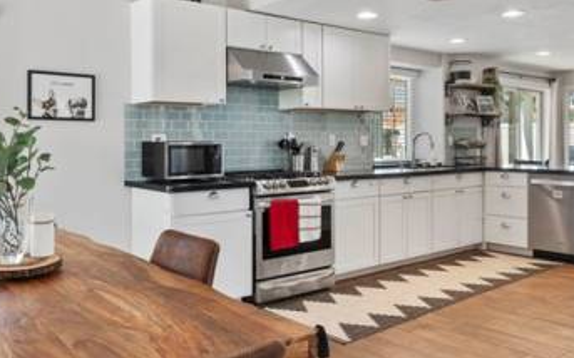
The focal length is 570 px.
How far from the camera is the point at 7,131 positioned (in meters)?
3.56

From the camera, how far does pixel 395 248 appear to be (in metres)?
5.19

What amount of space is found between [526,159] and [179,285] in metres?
7.53

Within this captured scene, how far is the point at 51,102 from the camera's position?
369 centimetres

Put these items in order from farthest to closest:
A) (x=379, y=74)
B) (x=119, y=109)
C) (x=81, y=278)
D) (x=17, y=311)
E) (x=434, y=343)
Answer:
(x=379, y=74)
(x=119, y=109)
(x=434, y=343)
(x=81, y=278)
(x=17, y=311)

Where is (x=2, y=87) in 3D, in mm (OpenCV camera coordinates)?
(-1780, -575, 3470)

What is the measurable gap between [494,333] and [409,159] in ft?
10.5

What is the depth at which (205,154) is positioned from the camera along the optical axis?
4.26 metres

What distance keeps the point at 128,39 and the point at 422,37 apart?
2967mm

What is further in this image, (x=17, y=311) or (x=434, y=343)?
(x=434, y=343)

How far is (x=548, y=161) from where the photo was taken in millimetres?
8401

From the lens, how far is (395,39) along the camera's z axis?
5.68 m

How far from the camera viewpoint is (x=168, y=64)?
394cm

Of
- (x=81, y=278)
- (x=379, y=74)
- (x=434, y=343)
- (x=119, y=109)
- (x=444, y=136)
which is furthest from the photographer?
(x=444, y=136)

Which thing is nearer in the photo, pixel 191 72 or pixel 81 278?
pixel 81 278

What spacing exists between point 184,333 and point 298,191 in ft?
10.1

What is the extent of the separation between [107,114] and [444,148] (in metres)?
4.09

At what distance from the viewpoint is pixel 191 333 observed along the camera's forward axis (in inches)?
51.3

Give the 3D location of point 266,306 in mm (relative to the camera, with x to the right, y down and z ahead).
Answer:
(-153, 892, 4135)

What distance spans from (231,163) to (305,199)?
747 mm

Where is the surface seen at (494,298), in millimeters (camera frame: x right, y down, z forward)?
(1529, 870, 4386)

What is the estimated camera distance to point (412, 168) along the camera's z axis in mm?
6007
